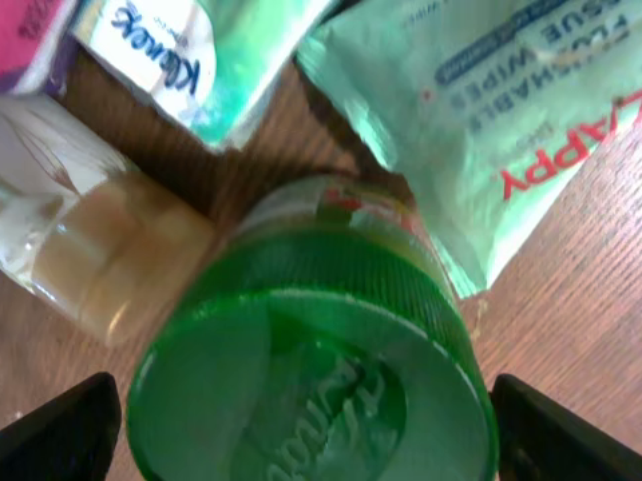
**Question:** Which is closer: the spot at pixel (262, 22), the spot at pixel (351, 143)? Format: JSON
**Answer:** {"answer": "spot at pixel (262, 22)"}

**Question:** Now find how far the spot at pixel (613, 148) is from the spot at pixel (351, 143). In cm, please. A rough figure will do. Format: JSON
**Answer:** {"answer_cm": 8}

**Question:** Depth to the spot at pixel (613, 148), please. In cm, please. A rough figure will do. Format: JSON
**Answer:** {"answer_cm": 13}

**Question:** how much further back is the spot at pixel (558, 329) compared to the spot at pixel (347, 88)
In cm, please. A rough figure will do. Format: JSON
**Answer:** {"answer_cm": 3}

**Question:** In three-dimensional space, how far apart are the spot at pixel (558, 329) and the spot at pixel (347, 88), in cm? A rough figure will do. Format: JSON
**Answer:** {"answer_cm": 11}

